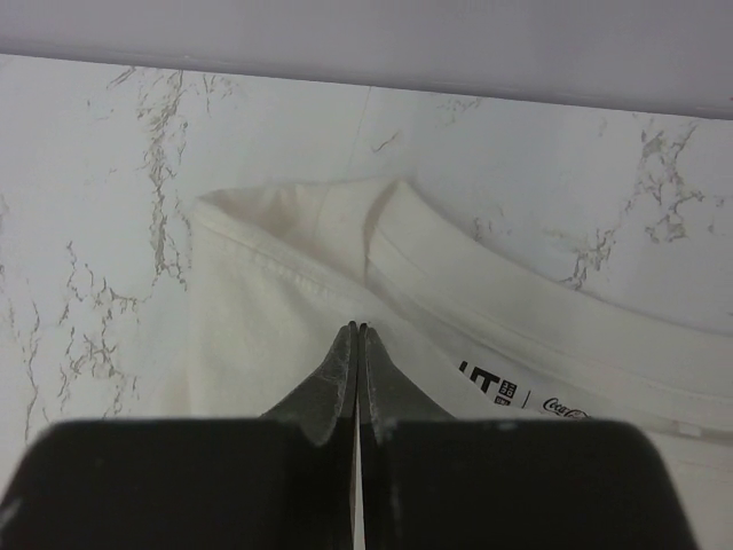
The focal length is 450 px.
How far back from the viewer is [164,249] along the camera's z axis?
0.20 metres

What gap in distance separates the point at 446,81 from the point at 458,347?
0.11 m

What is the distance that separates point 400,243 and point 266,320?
0.200 ft

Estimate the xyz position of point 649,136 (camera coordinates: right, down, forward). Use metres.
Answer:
(0.105, -0.051, 0.162)

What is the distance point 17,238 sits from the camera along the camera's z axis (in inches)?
8.85

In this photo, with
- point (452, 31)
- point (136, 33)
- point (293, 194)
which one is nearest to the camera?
point (452, 31)

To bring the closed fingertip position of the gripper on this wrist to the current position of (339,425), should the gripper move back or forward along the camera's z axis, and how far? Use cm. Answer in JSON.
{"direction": "back", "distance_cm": 7.6}

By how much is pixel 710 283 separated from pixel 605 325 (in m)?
0.04

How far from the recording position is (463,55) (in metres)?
0.17

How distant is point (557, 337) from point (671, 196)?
2.54 inches

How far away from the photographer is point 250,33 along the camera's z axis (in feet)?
0.65

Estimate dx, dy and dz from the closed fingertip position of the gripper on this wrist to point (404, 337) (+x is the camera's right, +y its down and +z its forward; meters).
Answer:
(0.017, 0.002, 0.014)

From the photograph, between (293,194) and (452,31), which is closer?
(452,31)

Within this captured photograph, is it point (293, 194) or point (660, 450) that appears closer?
point (660, 450)

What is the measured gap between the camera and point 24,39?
0.25 m

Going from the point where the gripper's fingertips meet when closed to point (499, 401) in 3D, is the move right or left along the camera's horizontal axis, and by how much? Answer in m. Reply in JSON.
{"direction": "right", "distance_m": 0.049}

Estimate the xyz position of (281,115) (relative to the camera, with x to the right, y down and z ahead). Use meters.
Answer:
(-0.038, -0.073, 0.202)

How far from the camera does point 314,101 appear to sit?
200 millimetres

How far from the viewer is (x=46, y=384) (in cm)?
20.1

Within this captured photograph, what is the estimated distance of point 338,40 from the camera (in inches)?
7.29

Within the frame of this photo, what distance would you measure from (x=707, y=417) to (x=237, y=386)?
0.16 meters

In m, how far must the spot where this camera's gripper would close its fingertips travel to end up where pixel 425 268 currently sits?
0.04

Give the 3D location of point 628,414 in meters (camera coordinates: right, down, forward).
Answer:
(0.086, 0.045, 0.145)

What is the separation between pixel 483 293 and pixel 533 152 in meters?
0.06

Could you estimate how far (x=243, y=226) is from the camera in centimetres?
18.8

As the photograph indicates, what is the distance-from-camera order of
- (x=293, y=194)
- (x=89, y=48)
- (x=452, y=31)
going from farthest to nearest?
(x=89, y=48) > (x=293, y=194) > (x=452, y=31)
